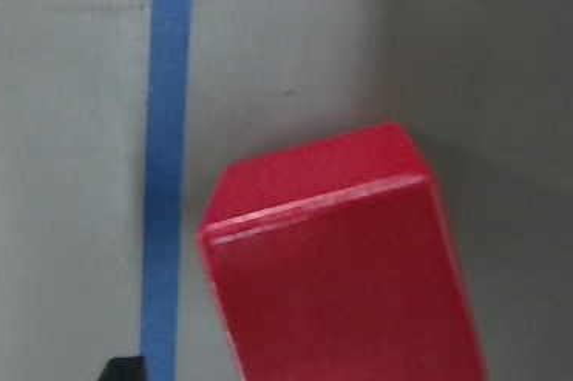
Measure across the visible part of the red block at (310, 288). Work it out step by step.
True size ≈ 4.8 cm
Edge pixels: (220, 312), (453, 251)
Size in pixels = √((453 - 220)² + (312 - 251)²) = 241 px
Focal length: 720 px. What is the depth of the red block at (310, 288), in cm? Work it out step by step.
Distance = focal length · true size / size in pixels = 720 · 4.8 / 241 = 14.3 cm
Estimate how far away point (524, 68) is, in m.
0.183
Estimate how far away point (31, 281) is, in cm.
19.4
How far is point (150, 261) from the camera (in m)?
0.193
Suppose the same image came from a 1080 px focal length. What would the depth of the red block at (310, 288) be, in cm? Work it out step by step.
Distance = focal length · true size / size in pixels = 1080 · 4.8 / 241 = 21.5 cm
